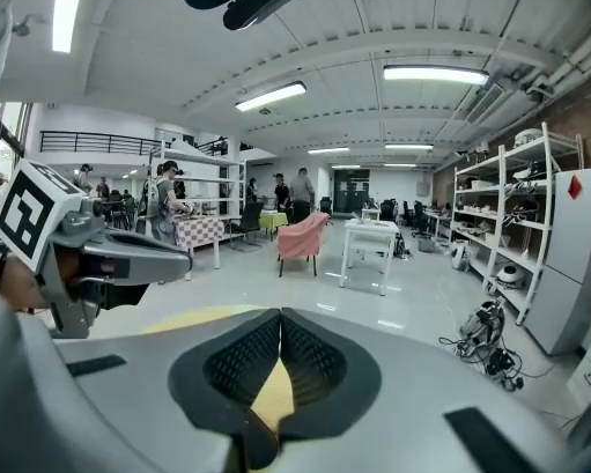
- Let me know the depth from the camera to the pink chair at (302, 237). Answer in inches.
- Somewhere near 88.9 in.
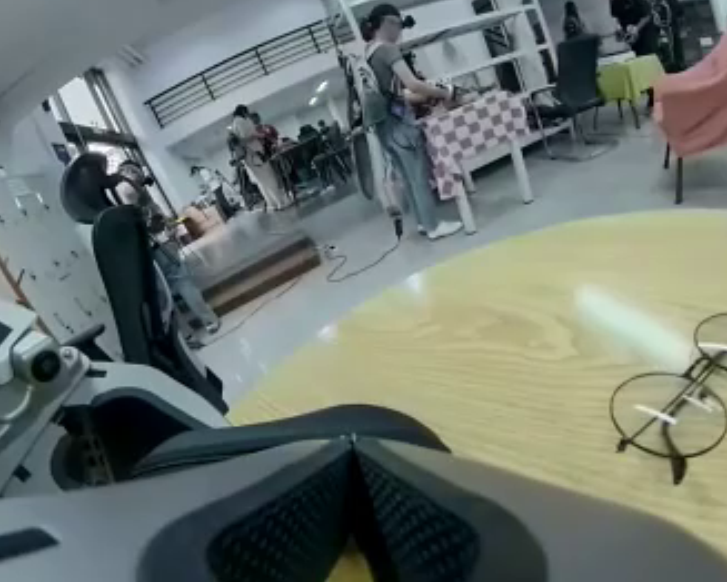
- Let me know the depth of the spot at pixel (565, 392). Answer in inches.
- Somewhere near 7.0 in.
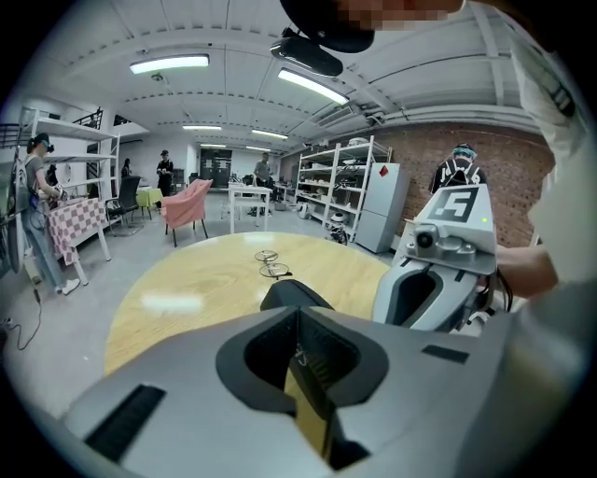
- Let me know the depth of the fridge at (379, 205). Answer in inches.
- Somewhere near 82.7 in.
